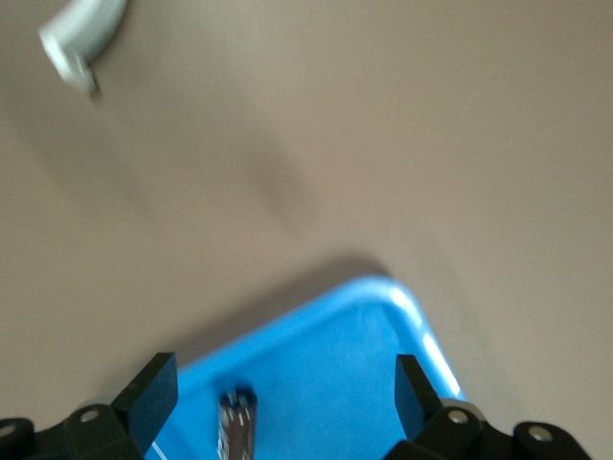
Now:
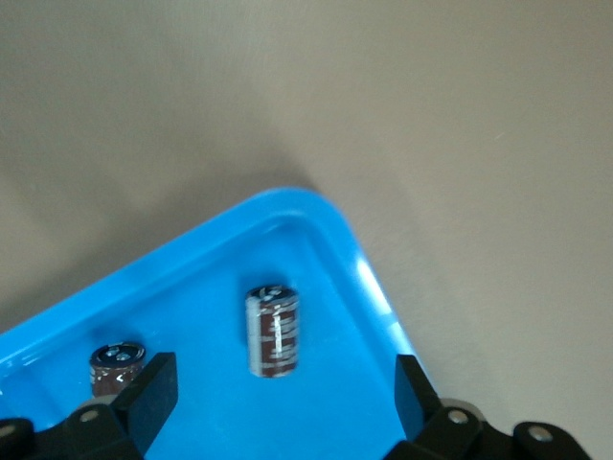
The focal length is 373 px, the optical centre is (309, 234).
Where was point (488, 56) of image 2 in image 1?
[518, 176]
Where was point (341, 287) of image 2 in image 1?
[404, 350]
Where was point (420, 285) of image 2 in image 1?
[465, 347]
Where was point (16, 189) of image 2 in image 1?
[164, 277]
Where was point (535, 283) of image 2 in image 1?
[557, 345]
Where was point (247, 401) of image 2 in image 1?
[328, 436]
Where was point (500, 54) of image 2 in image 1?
[527, 175]
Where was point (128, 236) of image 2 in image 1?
[243, 311]
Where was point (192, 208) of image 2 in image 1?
[292, 290]
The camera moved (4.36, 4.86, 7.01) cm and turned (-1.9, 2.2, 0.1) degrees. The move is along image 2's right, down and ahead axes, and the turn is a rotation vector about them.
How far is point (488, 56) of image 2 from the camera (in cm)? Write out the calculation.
In image 1: (518, 176)
Lens distortion: small
Without the rotation = (518, 176) rotated by (1.9, -2.2, -0.1) degrees = (501, 164)
Parallax in y = 164 - 56 = 108 px
Pixels from centre = 164 - 234 = -70 px
Depth = (focal length * move down - pixels from centre * move ahead) / parallax = (373 * 4.86 - (-70) * 7.01) / 108 = (1812.78 - (-490.7)) / 108 = 2303.48 / 108 = 21.3 cm
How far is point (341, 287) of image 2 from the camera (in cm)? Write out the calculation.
In image 1: (404, 350)
Lens distortion: small
Without the rotation = (404, 350) rotated by (1.9, -2.2, -0.1) degrees = (388, 335)
Parallax in y = 335 - 287 = 48 px
Pixels from centre = 335 - 234 = 101 px
Depth = (focal length * move down - pixels from centre * move ahead) / parallax = (373 * 4.86 - 101 * 7.01) / 48 = (1812.78 - 708.01) / 48 = 1104.77 / 48 = 23.0 cm
